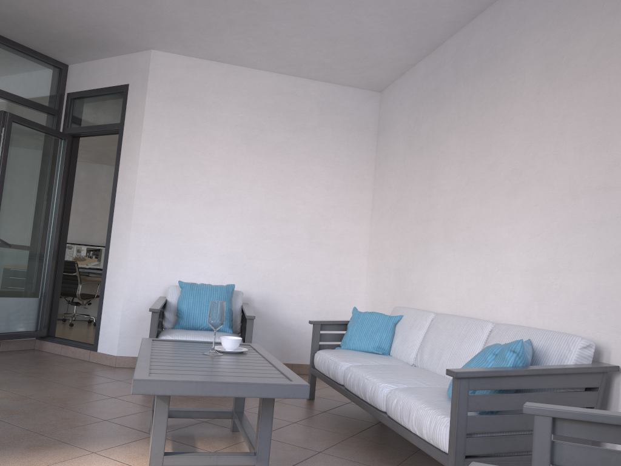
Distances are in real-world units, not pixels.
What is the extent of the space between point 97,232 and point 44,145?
4366mm

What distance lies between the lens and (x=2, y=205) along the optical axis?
4.76 metres

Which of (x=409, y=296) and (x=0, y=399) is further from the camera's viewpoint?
(x=409, y=296)

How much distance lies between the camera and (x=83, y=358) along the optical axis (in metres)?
4.94

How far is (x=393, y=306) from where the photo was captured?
4.72m

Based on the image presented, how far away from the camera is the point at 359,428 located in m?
3.42

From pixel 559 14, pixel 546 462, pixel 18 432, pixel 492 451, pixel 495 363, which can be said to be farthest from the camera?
pixel 559 14

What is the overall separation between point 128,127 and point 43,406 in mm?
2674

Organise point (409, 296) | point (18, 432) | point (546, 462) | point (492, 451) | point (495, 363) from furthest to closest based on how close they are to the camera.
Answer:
point (409, 296)
point (18, 432)
point (495, 363)
point (492, 451)
point (546, 462)

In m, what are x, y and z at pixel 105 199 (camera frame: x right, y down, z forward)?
(-3.56, -0.58, 9.36)

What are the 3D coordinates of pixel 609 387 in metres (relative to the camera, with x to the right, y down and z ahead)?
(1.35, 0.70, 2.43)

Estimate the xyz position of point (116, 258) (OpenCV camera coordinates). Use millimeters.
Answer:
(-1758, 234, 4879)

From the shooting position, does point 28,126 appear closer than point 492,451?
No

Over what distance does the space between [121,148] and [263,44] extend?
1639 mm

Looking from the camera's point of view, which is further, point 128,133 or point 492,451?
point 128,133

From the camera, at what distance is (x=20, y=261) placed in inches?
196

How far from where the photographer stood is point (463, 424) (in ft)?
7.03

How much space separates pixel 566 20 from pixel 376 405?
92.5 inches

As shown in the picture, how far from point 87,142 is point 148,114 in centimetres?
329

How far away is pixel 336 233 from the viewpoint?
5.35 meters

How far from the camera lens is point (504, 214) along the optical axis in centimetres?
333

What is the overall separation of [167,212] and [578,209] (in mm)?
3462

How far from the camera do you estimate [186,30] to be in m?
4.51
